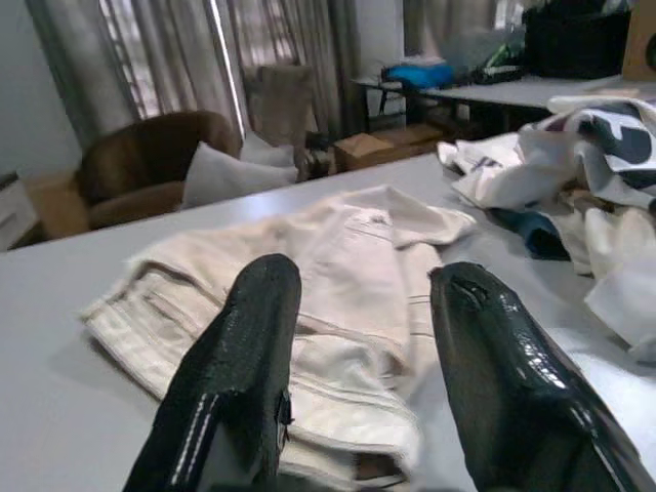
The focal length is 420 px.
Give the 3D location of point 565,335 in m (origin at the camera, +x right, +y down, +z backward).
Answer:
(0.186, 0.071, -0.333)

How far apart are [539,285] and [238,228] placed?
33.0 centimetres

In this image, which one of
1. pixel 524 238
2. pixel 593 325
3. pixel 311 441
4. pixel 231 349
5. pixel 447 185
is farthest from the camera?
pixel 447 185

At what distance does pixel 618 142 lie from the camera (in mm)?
368

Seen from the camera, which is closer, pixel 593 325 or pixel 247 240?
pixel 593 325

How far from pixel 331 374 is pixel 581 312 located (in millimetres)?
241

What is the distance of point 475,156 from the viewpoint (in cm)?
68.8

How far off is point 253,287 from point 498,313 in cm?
4.4

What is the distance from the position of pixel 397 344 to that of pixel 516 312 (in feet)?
0.735

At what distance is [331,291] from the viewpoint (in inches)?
13.77

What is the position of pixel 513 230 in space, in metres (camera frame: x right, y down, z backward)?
(0.220, -0.020, -0.507)

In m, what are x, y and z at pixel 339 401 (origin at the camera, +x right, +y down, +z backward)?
(0.004, 0.086, -0.233)

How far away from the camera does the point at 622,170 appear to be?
1.166 ft

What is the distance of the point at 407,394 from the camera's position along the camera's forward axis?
27.4 centimetres

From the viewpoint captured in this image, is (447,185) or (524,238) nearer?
(524,238)

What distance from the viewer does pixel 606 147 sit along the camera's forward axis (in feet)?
1.222

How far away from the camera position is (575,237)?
0.407 m

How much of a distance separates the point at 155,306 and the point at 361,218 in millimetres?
212

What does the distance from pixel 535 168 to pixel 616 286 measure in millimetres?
175

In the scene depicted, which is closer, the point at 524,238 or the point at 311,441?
the point at 311,441

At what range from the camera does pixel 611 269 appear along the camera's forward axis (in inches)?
13.23

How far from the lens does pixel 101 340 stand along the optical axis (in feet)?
1.179

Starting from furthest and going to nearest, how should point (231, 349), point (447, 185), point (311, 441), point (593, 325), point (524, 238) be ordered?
point (447, 185) → point (524, 238) → point (593, 325) → point (311, 441) → point (231, 349)
